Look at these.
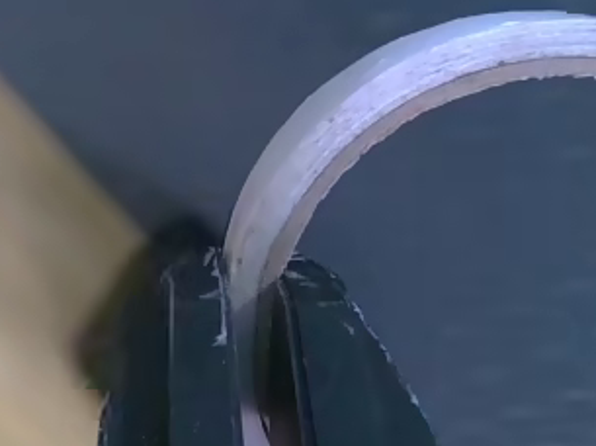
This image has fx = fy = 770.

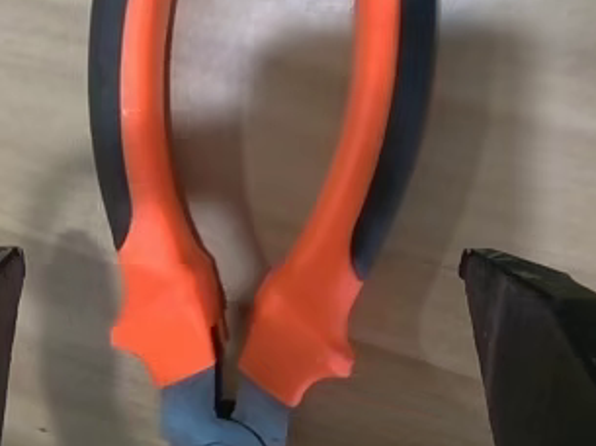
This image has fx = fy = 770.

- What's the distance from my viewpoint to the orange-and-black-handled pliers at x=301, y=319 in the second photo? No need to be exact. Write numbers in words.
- One hundred thirty-three millimetres.
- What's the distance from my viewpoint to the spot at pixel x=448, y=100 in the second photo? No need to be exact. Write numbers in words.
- One hundred forty-six millimetres.
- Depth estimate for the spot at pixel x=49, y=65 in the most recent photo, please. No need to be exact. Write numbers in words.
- One hundred forty-nine millimetres.
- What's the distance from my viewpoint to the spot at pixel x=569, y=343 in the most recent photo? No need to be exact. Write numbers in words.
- Ninety-eight millimetres.
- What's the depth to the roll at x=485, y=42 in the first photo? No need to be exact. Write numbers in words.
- One hundred four millimetres.
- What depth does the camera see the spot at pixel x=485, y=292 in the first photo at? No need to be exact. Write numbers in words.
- Three hundred eight millimetres.
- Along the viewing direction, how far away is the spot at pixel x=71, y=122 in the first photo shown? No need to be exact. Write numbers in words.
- Two hundred ninety-eight millimetres.
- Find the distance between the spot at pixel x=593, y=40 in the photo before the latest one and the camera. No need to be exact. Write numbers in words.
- One hundred seven millimetres.
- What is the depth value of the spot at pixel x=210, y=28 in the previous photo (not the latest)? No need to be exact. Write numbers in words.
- Two hundred sixty-nine millimetres.
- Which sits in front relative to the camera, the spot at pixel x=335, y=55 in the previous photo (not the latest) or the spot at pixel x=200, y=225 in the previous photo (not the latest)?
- The spot at pixel x=335, y=55 in the previous photo (not the latest).
